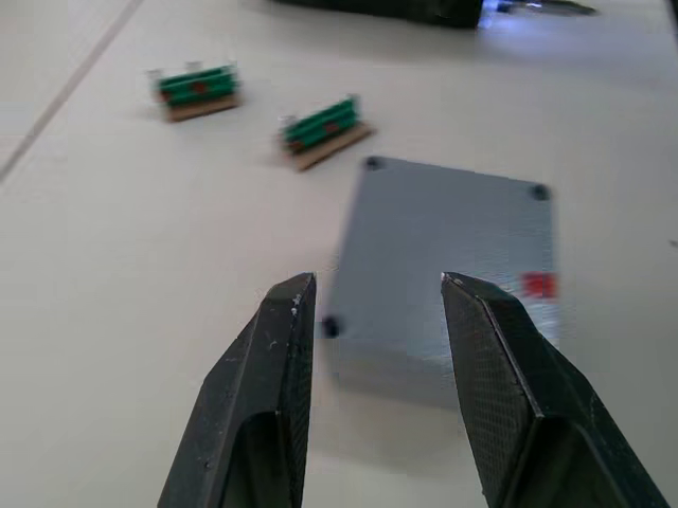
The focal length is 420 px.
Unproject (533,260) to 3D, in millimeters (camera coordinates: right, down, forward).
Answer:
(64, 3, 139)

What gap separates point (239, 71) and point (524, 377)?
0.890ft

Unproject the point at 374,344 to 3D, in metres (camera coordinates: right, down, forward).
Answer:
(0.010, 0.027, 0.124)

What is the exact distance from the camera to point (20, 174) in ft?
0.77

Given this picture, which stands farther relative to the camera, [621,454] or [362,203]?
[362,203]

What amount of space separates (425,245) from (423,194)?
0.02m

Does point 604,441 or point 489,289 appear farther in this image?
point 489,289

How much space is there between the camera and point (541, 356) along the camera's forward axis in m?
0.07

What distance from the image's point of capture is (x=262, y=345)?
6.7 centimetres

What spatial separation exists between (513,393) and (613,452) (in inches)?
0.54

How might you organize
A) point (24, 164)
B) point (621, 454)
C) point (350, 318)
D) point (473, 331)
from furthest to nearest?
point (24, 164) > point (350, 318) > point (473, 331) > point (621, 454)

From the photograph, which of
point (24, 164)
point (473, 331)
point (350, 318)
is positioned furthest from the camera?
point (24, 164)

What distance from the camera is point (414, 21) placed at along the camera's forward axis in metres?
0.29

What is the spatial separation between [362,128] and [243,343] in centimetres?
19.2

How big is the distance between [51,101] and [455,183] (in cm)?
26.2

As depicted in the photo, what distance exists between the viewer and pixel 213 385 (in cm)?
6.3

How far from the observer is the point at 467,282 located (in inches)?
3.53

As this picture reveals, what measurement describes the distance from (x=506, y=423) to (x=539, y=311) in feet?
0.25

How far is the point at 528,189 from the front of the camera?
0.15 meters

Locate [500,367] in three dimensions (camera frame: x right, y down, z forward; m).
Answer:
(0.025, 0.018, 0.066)

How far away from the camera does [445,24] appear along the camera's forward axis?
0.29m

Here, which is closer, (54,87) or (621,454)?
(621,454)

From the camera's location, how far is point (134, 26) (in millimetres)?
302
